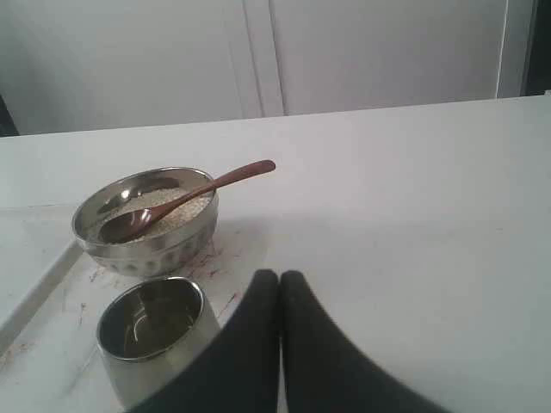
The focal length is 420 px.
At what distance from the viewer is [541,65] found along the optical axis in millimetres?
1013

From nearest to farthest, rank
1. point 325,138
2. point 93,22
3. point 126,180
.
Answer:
point 126,180
point 325,138
point 93,22

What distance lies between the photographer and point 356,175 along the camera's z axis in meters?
0.529

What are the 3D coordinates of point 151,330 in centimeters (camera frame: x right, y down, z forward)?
(-8.1, 9.4, 28.1)

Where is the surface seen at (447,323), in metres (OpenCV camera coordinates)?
(0.129, 0.101, 0.320)

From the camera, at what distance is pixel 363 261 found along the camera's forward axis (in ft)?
1.279

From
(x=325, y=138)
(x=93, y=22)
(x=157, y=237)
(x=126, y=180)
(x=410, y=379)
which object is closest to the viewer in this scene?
(x=410, y=379)

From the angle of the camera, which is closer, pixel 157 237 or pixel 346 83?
pixel 157 237

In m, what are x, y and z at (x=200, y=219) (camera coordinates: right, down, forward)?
(-0.068, 0.029, 0.390)

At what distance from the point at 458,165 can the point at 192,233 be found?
0.331 metres

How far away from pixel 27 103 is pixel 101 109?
8.66 inches

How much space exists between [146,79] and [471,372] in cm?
111.5

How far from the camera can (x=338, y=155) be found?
1.924ft

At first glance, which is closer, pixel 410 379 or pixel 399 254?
pixel 410 379

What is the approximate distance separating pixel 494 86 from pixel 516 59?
7.9 cm

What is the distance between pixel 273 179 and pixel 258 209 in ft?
0.235

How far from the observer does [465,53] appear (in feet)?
3.499

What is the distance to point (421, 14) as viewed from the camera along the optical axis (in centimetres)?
103.2

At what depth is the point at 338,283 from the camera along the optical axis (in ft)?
1.215

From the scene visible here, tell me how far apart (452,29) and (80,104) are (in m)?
1.029

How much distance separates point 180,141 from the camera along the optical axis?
2.371ft

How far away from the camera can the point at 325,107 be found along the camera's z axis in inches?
46.95
